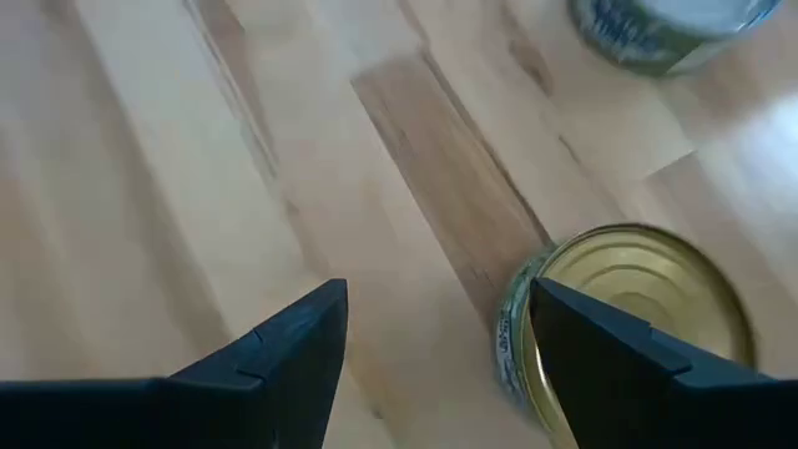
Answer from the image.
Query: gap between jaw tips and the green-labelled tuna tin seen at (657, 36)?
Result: About 0.152 meters
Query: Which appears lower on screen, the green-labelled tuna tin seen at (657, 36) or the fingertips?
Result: The fingertips
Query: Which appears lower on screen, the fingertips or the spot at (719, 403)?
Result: The spot at (719, 403)
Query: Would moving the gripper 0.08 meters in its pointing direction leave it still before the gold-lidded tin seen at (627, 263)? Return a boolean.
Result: False
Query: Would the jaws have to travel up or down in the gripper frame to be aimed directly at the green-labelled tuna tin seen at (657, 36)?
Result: Up
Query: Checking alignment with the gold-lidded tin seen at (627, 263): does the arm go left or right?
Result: Right
